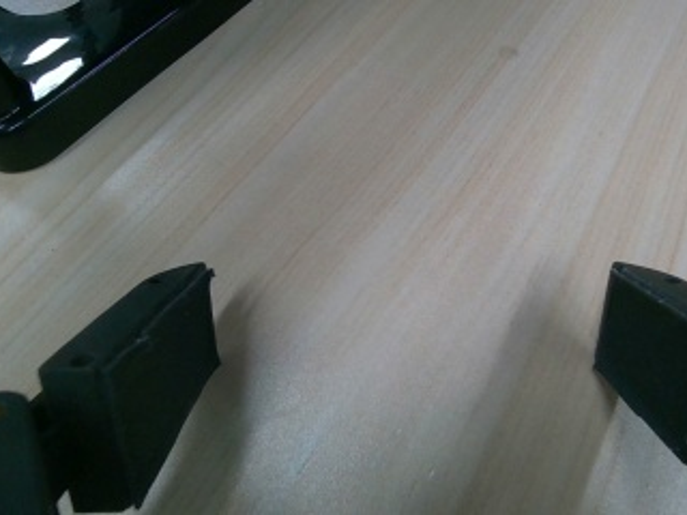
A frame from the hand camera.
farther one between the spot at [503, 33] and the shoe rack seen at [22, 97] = the spot at [503, 33]
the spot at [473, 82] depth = 141mm
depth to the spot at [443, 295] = 108mm
